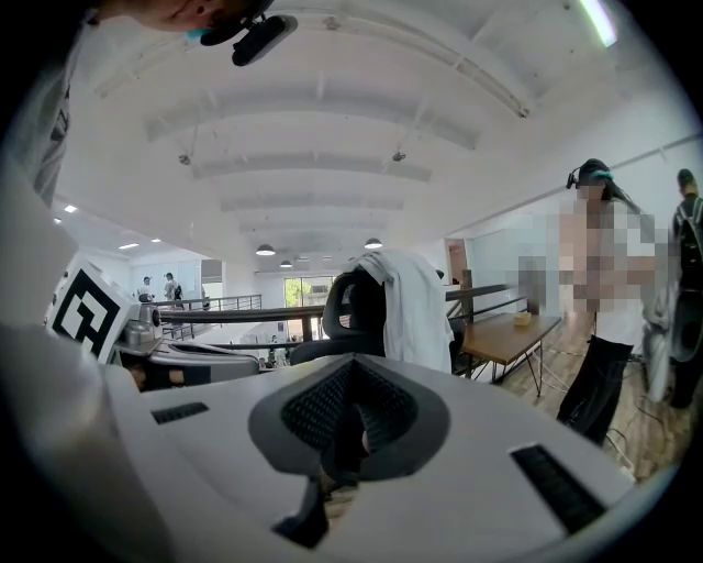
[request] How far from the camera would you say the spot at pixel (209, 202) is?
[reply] ~3.23 meters.
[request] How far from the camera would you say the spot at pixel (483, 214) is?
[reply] ~2.54 meters.
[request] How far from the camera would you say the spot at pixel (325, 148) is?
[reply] ~2.71 meters.
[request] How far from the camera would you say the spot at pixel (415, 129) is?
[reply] ~2.07 meters.
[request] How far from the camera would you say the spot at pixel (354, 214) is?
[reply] ~5.05 meters.
